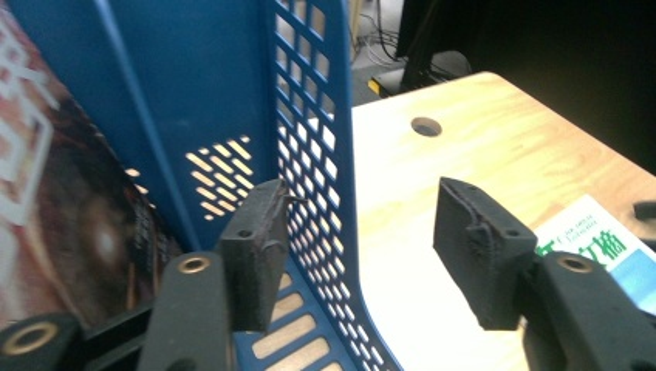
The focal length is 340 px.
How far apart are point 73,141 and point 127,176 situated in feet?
0.198

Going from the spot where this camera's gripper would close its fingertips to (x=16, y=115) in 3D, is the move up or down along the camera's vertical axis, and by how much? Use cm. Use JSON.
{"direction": "up", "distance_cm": 3.4}

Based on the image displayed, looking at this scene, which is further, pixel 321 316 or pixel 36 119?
pixel 321 316

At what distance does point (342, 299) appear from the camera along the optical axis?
256mm

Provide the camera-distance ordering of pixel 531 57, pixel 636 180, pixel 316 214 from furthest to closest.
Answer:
pixel 531 57, pixel 636 180, pixel 316 214

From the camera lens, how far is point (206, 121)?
0.233m

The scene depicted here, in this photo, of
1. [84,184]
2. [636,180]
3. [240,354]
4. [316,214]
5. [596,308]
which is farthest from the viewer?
[636,180]

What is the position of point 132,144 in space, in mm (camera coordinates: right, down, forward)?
(-124, -26, 211)

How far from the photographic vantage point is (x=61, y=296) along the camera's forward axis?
0.120 m

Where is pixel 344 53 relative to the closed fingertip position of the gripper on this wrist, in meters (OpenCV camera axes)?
(-0.003, -0.064, 0.030)

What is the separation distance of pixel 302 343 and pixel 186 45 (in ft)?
0.810

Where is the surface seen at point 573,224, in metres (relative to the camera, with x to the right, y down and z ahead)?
(0.284, 0.046, 0.386)

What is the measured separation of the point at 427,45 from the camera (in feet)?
5.027

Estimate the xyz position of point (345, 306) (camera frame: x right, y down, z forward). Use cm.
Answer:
(1.3, 9.2, 25.5)

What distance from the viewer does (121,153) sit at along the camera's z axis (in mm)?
213

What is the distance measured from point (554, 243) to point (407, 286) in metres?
0.179

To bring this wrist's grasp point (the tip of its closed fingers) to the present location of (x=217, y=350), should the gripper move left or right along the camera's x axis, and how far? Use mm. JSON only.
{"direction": "left", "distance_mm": 26}

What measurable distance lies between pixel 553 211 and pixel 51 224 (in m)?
0.497

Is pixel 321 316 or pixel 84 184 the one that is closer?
pixel 84 184

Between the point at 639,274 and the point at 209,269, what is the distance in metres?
0.463

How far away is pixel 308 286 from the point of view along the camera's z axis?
32.4 centimetres

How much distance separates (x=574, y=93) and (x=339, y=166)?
1410 millimetres

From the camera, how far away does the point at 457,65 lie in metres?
1.682

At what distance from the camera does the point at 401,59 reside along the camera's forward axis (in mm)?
1824

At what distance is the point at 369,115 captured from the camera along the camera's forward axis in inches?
20.75

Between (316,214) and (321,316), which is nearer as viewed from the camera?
(316,214)

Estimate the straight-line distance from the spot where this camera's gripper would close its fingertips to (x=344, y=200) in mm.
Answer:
78
